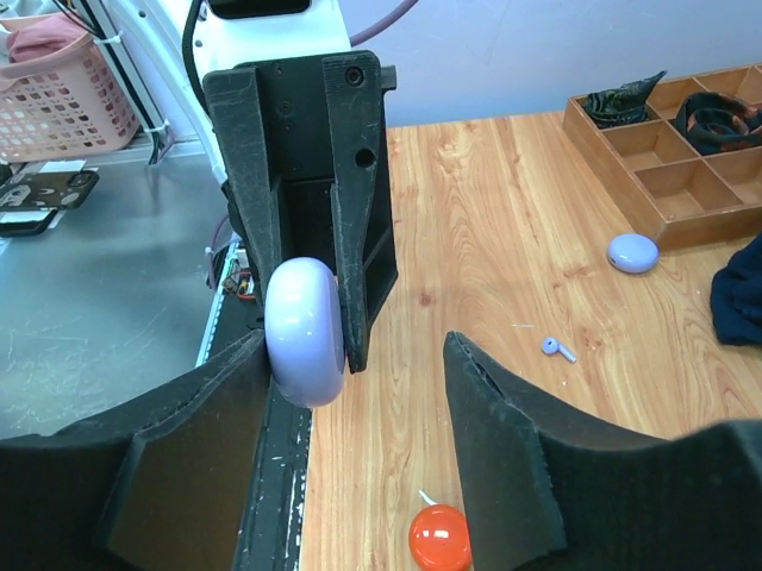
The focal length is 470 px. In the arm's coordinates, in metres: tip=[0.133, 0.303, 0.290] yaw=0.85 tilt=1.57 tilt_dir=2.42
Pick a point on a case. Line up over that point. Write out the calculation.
Case: at (306, 330)
Going straight down, the gripper lands at: (362, 368)
Gap right in the image ≈ -0.013 m
Gap up in the image ≈ -0.005 m (measured parallel to the ground, though from here the point appears above the landing spot)
Image right, in the arm's axes = (cos(yaw), sin(yaw)) = (cos(0.85), sin(0.85)) = (0.660, 0.751)
Image up, in the arm's axes = (-sin(yaw), cos(yaw)) = (-0.751, 0.660)
Move = gap right × image right + gap up × image up = -0.013 × (0.660, 0.751) + (-0.005) × (-0.751, 0.660) = (-0.005, -0.013) m
Goal = tip + move = (0.133, 0.303) + (-0.005, -0.013) = (0.128, 0.290) m
Length of the move = √((-0.005)² + (-0.013)²) = 0.014 m
Lined up to begin with (within 0.02 m)? 0.014 < 0.02, so yes
